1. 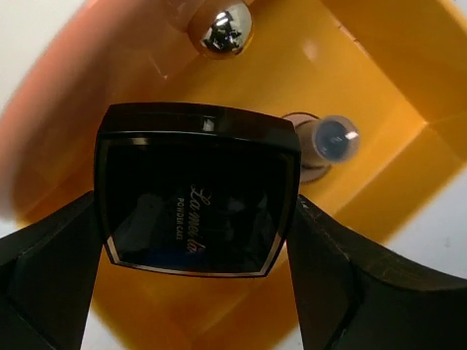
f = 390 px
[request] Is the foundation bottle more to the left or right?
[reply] right
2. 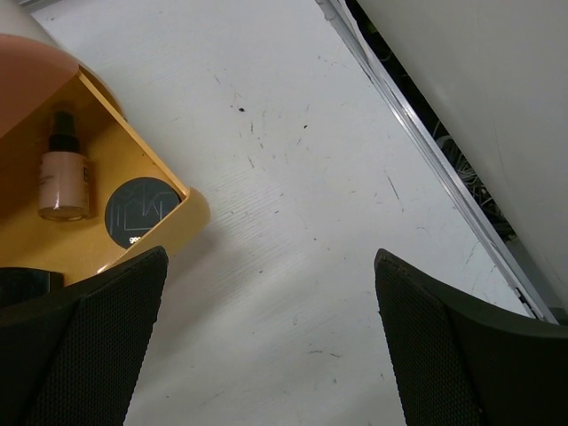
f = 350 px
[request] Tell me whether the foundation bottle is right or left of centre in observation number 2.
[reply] left
